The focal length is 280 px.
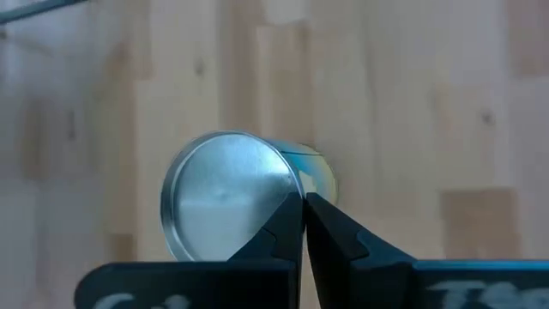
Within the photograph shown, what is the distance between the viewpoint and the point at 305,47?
222 millimetres

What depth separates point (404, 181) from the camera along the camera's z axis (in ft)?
0.66

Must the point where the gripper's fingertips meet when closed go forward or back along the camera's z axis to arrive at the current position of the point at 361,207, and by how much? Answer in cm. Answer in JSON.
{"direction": "forward", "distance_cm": 9.9}

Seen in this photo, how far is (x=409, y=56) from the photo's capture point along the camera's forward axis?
0.661 feet

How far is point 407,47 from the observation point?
202 millimetres

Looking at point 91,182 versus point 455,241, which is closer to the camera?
point 455,241

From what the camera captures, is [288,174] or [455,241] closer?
[288,174]

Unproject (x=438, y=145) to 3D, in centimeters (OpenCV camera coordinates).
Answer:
(11.4, -0.8, 19.5)

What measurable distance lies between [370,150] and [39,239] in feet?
1.13

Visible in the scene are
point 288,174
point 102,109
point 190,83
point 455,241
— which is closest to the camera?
point 288,174

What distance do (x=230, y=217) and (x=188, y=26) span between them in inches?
8.12

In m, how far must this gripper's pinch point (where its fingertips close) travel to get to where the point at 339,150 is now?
0.11

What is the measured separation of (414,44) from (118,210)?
0.29 metres

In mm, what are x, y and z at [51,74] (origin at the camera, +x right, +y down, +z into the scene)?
(-240, -88, 292)

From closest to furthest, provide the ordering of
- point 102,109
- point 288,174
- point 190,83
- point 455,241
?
point 288,174 < point 455,241 < point 190,83 < point 102,109

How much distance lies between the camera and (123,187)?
0.27 m

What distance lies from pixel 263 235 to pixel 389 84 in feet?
0.58

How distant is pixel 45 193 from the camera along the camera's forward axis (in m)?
0.29

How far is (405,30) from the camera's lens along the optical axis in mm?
202

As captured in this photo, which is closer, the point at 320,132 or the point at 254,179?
the point at 254,179

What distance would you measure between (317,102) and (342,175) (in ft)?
0.20

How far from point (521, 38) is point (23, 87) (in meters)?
0.46

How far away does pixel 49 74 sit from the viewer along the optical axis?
11.55 inches

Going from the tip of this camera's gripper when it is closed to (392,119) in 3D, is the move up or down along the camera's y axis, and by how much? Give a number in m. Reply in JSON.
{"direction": "up", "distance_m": 0.047}

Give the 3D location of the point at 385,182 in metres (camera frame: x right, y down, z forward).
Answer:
(0.080, 0.018, 0.204)

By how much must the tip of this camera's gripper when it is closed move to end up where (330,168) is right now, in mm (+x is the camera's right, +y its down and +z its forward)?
(31, -11, 103)

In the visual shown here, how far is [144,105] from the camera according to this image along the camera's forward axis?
261 mm
